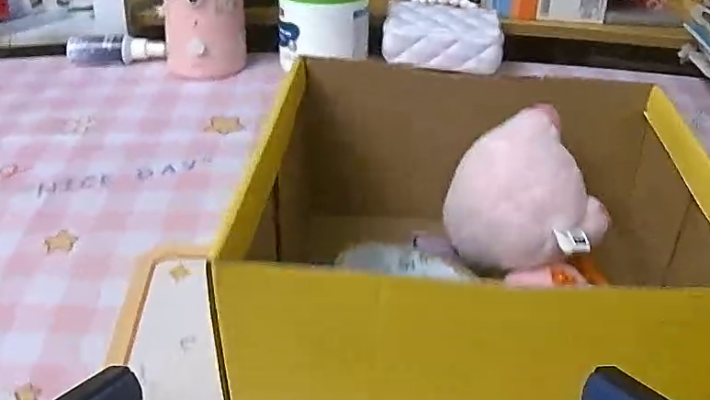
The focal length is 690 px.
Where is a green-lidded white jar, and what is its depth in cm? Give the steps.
Pixel: (324, 13)
Opposite edges: (279, 18), (370, 16)
Size in the image = sqrt((370 - 279)^2 + (18 - 16)^2) = 91 px
Physical size ≈ 9.1 cm
Depth = focal length * physical size / size in the image = 690 * 9.1 / 91 = 69.0 cm
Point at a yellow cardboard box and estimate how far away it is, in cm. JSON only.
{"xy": [476, 344], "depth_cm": 26.6}
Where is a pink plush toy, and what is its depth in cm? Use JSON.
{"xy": [522, 197], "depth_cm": 34.2}
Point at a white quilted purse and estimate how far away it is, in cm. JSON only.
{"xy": [444, 36], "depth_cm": 69.1}
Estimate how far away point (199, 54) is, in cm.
68.4
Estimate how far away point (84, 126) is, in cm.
61.0
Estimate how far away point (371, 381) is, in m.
0.283
